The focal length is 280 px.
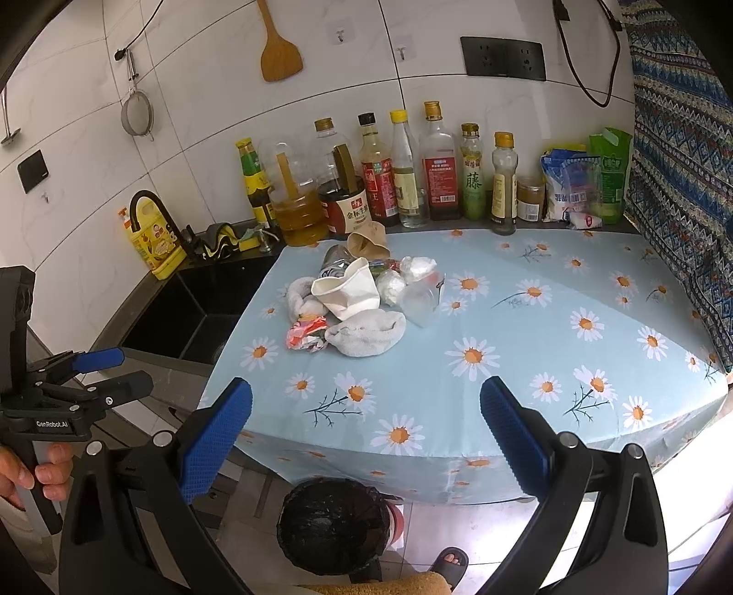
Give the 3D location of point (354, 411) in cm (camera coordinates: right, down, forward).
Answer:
(-1.0, 12.4, 30.8)

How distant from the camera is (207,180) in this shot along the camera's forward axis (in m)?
0.648

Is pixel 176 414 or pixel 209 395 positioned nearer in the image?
pixel 209 395

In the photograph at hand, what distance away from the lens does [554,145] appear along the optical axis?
42.7 centimetres

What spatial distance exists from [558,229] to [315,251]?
525 millimetres

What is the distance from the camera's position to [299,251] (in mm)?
598

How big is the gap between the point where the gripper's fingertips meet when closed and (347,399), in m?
0.208

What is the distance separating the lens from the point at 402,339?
0.369 m

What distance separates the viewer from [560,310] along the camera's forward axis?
0.335 meters

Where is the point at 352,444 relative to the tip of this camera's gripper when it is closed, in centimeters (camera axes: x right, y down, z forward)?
(-1.3, 11.7, 14.9)

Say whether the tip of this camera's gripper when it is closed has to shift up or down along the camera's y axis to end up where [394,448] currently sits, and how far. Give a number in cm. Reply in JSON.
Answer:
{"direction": "down", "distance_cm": 11.5}

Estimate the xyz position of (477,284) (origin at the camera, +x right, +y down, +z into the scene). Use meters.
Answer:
(0.177, -0.030, 0.413)

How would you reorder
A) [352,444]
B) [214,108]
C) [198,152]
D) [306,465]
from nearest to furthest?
[352,444] → [306,465] → [214,108] → [198,152]

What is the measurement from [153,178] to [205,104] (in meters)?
0.340

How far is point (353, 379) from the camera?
0.341 metres

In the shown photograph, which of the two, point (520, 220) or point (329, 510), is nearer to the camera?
point (520, 220)

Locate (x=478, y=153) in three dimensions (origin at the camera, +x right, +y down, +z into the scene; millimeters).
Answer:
(223, -291, 455)

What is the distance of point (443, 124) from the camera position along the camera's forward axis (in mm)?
468

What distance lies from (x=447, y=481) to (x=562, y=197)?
57.2cm

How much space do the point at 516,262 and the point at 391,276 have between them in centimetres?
22.9

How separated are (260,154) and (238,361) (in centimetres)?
48.3

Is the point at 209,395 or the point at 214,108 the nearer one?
the point at 209,395

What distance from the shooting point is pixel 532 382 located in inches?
10.88

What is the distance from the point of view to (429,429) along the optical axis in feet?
0.896

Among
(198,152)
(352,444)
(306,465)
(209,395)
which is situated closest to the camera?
(352,444)

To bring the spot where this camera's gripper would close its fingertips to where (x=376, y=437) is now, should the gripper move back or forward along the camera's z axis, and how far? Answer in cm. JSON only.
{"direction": "forward", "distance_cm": 15.0}

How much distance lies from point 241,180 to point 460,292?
1.981 feet
